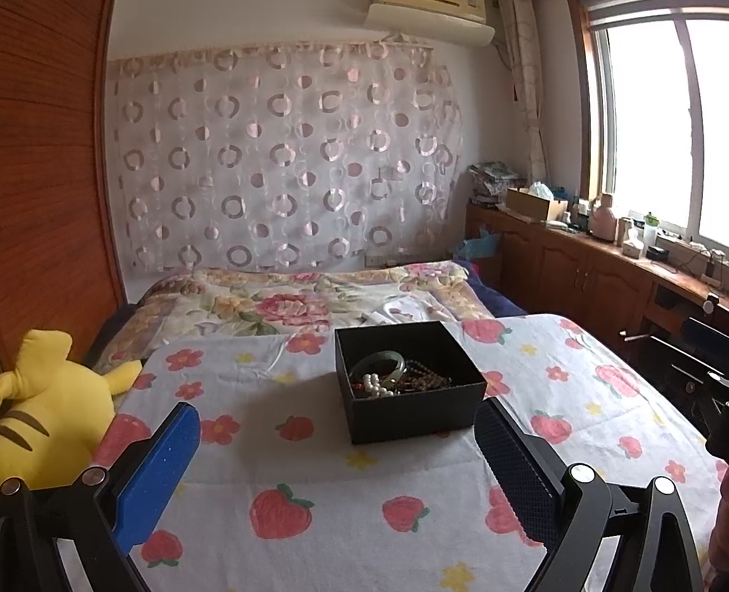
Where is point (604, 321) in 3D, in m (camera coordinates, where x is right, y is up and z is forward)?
(1.101, -0.105, 1.274)

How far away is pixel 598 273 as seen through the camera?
1299mm

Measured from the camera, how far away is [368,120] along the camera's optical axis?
1.969m

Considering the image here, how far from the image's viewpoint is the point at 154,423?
0.292 metres

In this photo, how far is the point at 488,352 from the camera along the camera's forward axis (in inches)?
17.54

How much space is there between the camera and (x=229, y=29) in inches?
60.33

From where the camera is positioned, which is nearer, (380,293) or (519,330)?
(519,330)

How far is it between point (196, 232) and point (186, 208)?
0.559 feet

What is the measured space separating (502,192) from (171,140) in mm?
2138

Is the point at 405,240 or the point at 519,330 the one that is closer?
the point at 519,330

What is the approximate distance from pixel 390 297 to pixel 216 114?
1544 mm

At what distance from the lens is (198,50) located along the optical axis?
5.001 ft

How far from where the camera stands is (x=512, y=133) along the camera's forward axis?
2.200 metres

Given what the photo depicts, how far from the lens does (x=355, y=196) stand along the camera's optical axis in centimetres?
214.4

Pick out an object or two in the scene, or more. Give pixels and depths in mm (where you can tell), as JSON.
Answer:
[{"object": "open black cardboard box", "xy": [407, 380], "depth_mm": 356}, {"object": "green jade bangle", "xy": [379, 359]}]

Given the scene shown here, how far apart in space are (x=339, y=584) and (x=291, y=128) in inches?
84.52

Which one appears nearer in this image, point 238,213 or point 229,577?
point 229,577

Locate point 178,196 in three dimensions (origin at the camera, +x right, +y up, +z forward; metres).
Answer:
(-1.149, 0.638, 1.844)
